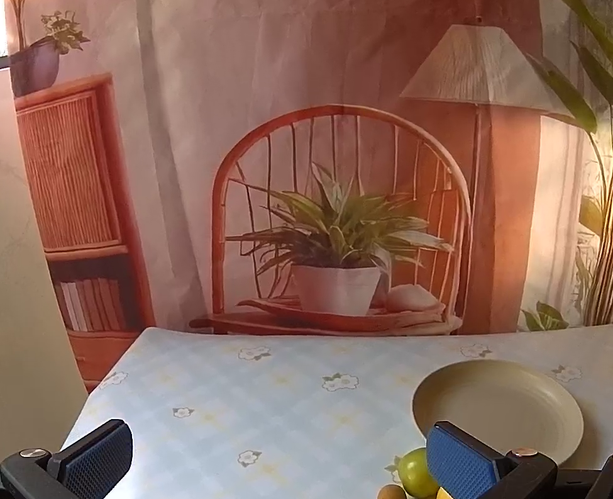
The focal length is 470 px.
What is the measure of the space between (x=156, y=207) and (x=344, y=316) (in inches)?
13.83

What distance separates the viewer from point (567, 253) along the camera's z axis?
2.366 feet

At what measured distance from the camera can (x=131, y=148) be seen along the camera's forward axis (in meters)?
0.69

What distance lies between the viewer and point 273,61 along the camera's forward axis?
63.7cm

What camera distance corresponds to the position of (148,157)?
27.31 inches

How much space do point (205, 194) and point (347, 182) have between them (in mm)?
218

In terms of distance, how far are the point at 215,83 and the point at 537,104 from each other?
0.48 metres

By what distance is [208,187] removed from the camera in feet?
2.34

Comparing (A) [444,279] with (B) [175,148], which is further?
(A) [444,279]

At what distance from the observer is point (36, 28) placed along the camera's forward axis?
2.015 ft

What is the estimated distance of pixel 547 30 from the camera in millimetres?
590

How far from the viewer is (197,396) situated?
1.776 feet

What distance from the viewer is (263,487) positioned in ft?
1.31

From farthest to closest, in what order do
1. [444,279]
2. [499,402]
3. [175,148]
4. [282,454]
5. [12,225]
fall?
[12,225], [444,279], [175,148], [499,402], [282,454]

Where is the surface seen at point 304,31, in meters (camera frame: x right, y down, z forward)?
(0.001, -0.311, 0.619)

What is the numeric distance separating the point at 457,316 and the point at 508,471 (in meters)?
0.71

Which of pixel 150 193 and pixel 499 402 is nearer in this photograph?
pixel 499 402

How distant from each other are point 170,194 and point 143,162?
0.07 meters

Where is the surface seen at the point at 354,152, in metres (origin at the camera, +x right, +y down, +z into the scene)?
(0.070, -0.142, 0.679)

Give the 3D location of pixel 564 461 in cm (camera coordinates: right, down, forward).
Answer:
(25.2, 19.2, 36.9)

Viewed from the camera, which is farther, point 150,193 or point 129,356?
point 150,193

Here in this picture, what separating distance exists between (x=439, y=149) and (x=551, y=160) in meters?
0.19

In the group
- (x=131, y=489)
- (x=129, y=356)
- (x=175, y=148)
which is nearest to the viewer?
(x=131, y=489)
